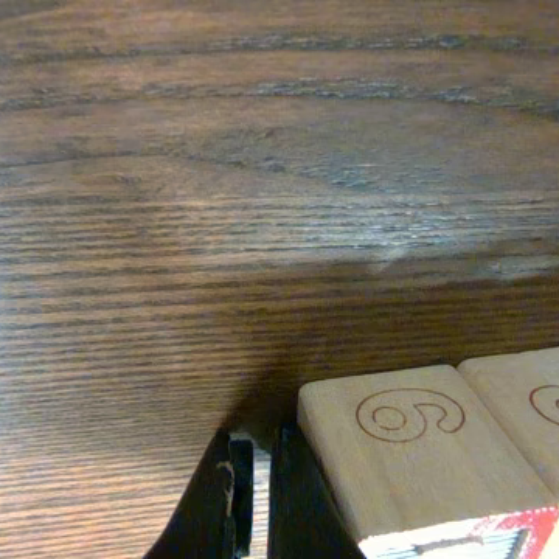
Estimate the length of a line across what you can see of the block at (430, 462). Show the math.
Real span ≈ 3.1 cm
Edges: (320, 462), (527, 462)
Span in the image = 527 - 320 = 207 px
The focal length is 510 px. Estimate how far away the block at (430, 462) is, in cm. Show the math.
Depth = focal length * real span / span in the image = 510 * 3.1 / 207 = 7.6 cm
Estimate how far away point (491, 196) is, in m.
0.08
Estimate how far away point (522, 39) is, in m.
0.07
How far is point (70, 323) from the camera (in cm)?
7.8
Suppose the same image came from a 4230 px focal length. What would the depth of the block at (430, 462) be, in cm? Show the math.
Depth = focal length * real span / span in the image = 4230 * 3.1 / 207 = 63.3 cm
